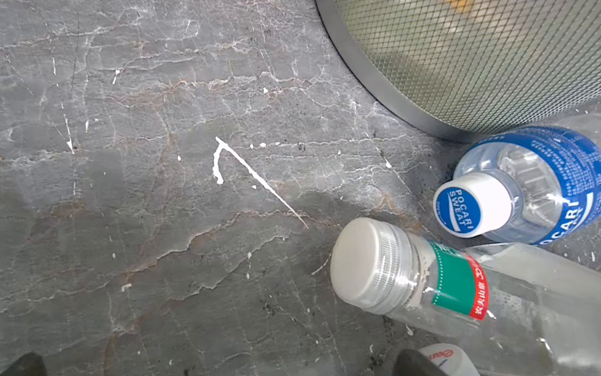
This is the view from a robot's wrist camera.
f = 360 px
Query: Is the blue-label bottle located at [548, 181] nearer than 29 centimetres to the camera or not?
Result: yes
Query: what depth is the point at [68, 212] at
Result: 14.4 centimetres
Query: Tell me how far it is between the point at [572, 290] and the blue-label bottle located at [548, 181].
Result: 5.1 centimetres
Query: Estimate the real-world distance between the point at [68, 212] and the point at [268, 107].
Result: 12.4 centimetres
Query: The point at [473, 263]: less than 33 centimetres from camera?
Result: yes
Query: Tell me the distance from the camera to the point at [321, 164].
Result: 22.4 centimetres
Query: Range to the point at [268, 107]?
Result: 21.5 centimetres
